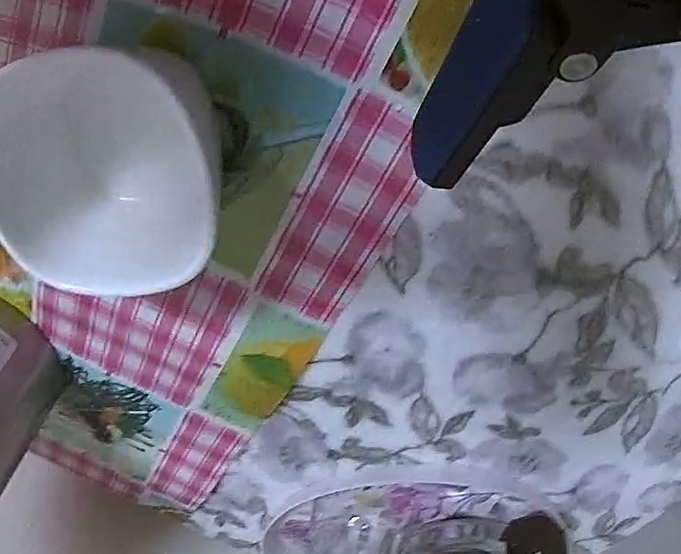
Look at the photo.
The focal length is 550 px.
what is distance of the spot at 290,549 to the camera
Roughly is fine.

42 centimetres

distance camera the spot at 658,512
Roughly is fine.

38 centimetres

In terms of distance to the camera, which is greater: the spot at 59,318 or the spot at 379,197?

the spot at 59,318

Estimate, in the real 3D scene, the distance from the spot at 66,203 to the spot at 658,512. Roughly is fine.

48 centimetres

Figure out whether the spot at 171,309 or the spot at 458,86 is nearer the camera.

the spot at 458,86

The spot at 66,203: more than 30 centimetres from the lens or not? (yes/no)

no

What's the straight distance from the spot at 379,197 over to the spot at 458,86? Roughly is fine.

16 centimetres

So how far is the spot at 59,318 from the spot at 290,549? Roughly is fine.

27 centimetres

